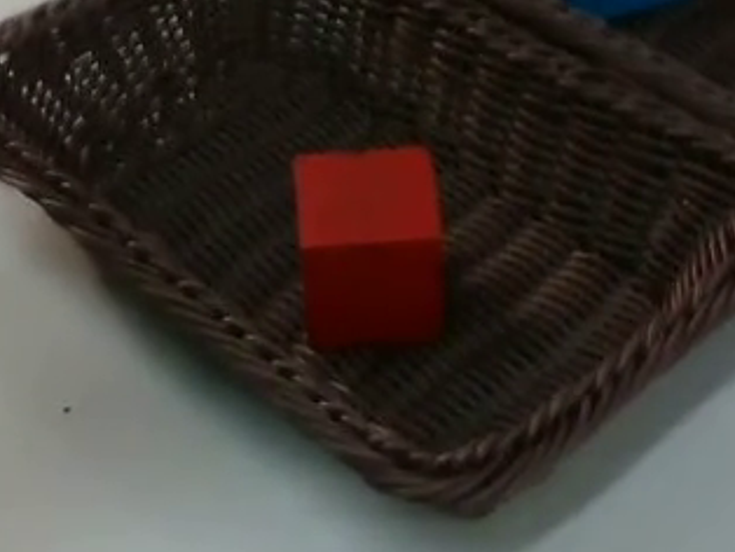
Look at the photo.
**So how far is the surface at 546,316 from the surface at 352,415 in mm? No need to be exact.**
118

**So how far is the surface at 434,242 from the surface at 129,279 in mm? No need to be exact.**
105

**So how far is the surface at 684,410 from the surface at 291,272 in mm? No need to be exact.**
152

